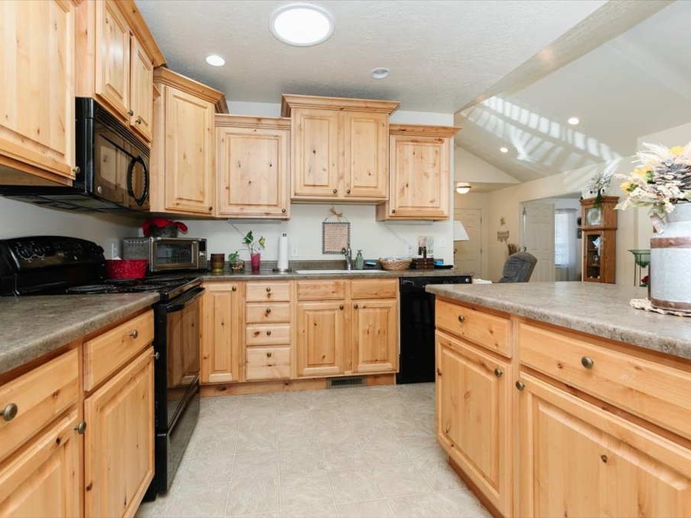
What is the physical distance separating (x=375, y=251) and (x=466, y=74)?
5.64ft

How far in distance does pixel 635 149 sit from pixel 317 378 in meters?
5.28

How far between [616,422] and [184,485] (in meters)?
1.75

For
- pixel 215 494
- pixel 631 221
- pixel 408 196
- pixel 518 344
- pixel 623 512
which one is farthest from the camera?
pixel 631 221

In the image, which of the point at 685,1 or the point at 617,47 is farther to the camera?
the point at 617,47

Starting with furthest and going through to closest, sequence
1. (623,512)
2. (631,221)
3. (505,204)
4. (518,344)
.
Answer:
(505,204)
(631,221)
(518,344)
(623,512)

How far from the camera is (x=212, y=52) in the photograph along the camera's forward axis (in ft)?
8.13

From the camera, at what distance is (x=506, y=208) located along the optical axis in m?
7.35

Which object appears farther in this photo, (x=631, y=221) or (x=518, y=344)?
(x=631, y=221)

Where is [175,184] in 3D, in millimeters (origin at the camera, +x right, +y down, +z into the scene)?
(-1248, -546, 2560)

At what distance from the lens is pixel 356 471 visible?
1.77 meters

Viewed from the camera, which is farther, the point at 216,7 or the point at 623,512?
the point at 216,7

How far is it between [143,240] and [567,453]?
266cm

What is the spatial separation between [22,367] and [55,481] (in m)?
0.32

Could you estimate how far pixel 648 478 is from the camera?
0.81 meters

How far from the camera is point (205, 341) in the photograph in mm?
2619

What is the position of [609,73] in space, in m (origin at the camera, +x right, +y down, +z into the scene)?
(2.84, -2.00, 3.80)

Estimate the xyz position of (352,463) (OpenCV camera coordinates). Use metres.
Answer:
(0.04, 1.07, 1.83)

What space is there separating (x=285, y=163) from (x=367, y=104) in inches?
34.3

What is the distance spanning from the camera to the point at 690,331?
79 cm

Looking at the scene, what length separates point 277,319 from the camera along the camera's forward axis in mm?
2739

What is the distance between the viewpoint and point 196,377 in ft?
7.35

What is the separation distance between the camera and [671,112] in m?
4.04
